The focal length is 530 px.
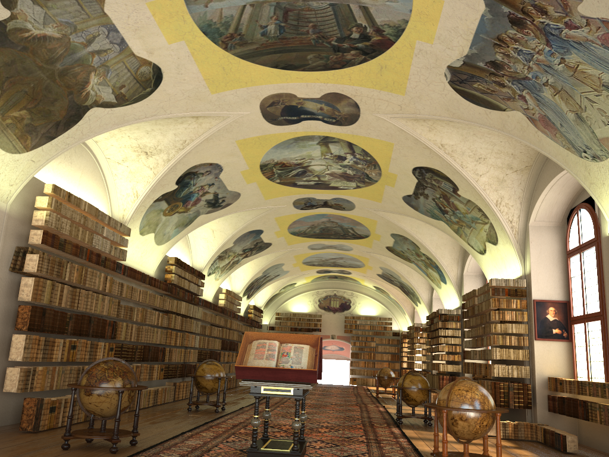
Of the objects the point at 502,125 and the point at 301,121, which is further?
the point at 301,121

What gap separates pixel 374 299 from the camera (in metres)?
38.9

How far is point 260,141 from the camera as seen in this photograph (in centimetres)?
1448

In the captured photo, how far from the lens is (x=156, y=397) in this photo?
15690mm

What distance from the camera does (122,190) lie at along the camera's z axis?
14473 millimetres

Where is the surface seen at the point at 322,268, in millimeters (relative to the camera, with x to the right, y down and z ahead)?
(1192, 1945, 34644)

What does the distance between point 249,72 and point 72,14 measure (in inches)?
148

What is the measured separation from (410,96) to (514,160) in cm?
346

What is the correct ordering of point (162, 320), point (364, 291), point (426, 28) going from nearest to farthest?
1. point (426, 28)
2. point (162, 320)
3. point (364, 291)

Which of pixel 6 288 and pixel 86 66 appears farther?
pixel 6 288

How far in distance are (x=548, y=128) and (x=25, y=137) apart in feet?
31.2

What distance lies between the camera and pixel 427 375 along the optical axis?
926 inches

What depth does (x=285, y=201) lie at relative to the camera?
1992 cm

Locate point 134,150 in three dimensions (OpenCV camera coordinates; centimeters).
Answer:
(-439, -230, 1364)

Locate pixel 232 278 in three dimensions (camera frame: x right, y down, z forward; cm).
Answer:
(-405, 224, 2980)

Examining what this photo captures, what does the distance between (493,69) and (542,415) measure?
8253 mm

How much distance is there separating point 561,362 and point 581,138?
628 centimetres

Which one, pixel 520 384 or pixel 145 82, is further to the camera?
pixel 520 384

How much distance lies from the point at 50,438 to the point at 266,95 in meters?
8.18

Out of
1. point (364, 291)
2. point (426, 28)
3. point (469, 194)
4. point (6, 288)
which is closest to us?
point (426, 28)

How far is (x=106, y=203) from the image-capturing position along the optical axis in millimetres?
14377

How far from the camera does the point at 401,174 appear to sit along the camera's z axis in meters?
15.7

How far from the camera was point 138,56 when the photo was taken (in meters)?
9.75
